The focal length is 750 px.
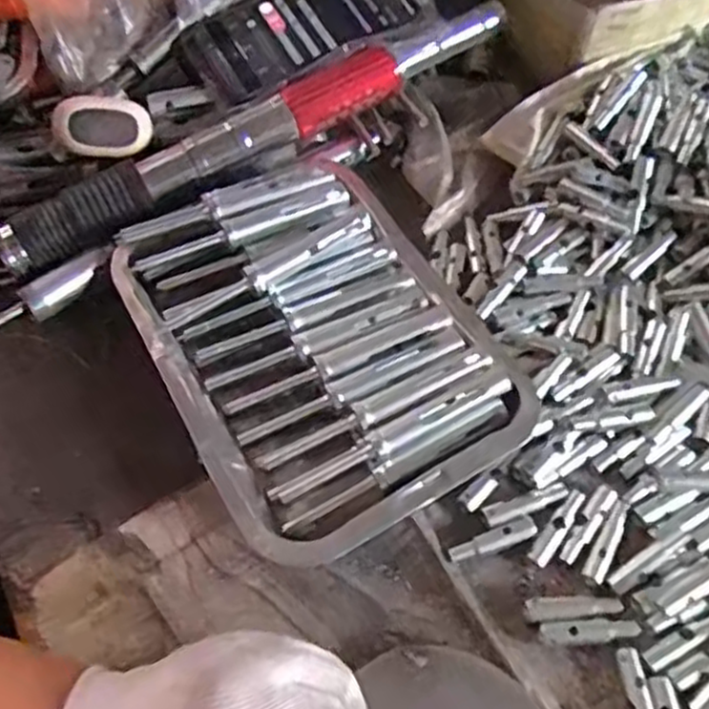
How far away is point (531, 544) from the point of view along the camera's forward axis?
0.423 meters

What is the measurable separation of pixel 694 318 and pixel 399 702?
0.291 meters

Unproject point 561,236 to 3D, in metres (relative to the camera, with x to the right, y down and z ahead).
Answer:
(0.141, -0.081, 0.509)

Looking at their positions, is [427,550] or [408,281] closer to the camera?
[427,550]

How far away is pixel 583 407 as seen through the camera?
1.500ft

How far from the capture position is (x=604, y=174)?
0.518 m

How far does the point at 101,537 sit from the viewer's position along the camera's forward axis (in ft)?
1.380

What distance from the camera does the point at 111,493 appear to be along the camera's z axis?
0.432m

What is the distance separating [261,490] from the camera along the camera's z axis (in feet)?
1.409

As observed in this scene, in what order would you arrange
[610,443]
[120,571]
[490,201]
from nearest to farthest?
[120,571] → [610,443] → [490,201]

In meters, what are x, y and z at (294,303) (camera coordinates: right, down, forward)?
(-0.038, -0.032, 0.470)

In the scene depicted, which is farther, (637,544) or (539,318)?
(539,318)

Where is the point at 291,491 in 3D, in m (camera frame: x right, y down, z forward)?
(-0.035, 0.077, 0.423)

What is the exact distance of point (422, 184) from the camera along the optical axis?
1.804 ft

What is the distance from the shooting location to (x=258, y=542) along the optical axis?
0.388 meters

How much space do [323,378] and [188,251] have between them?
0.121 m

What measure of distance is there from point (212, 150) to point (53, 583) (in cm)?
29.5

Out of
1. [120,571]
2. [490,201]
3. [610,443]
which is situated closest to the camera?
[120,571]

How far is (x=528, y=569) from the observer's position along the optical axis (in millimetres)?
419

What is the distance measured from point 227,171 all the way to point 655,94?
30.9 centimetres

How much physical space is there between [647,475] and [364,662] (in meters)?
0.195

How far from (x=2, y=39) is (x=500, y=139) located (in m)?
0.381

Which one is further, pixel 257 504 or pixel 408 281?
pixel 408 281
